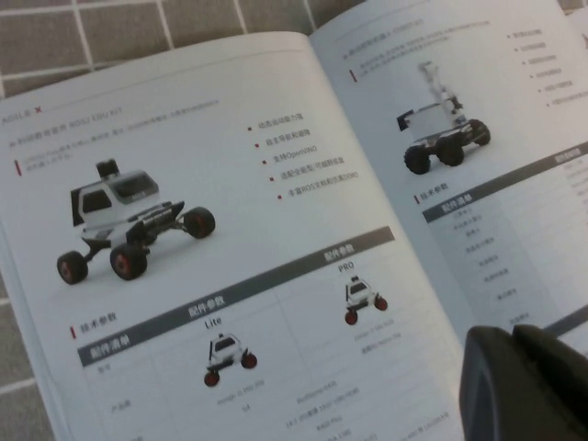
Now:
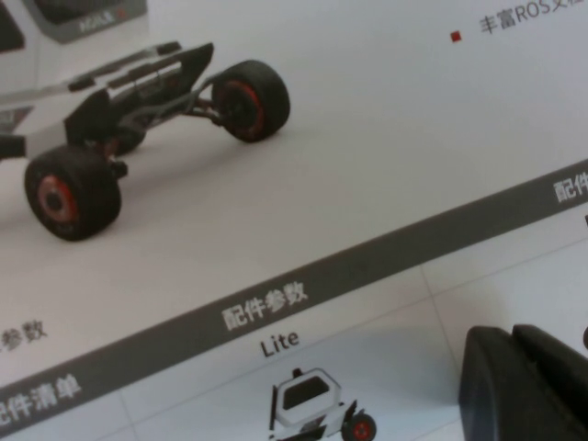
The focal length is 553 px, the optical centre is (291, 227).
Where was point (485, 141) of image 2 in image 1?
[286, 240]
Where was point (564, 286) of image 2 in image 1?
[320, 294]
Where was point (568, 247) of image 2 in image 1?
[321, 279]
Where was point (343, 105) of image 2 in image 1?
[230, 227]
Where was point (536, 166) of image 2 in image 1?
[307, 249]
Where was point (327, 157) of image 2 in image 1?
[224, 247]
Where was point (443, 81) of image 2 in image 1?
[269, 218]
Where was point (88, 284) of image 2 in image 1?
[129, 297]
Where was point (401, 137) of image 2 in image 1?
[253, 239]
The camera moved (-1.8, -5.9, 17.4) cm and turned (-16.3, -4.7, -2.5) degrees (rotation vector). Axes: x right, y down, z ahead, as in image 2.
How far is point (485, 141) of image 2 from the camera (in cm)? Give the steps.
Match in image 1: (286, 240)
Lens distortion: small
With the camera's turn undone = (286, 240) rotated by (16.3, 4.7, 2.5) degrees = (335, 80)
Shift in x = 335 - 485 = -150 px
Pixels from centre = 335 - 291 = 44 px
Depth = (focal length × move right - pixels from centre × move ahead) / shift = (553 × (-1.8) - 44 × 17.4) / (-150) = (-995.4 - 765.6) / (-150) = -1761 / (-150) = 11.7 cm
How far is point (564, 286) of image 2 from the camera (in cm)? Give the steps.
Match in image 1: (320, 294)
Lens distortion: small
With the camera's turn undone = (320, 294) rotated by (16.3, 4.7, 2.5) degrees = (367, 138)
Shift in x = 367 - 564 = -197 px
Pixels from centre = 367 - 291 = 76 px
Depth = (focal length × move right - pixels from centre × move ahead) / shift = (553 × (-1.8) - 76 × 17.4) / (-197) = (-995.4 - 1322.4) / (-197) = -2317.8 / (-197) = 11.8 cm
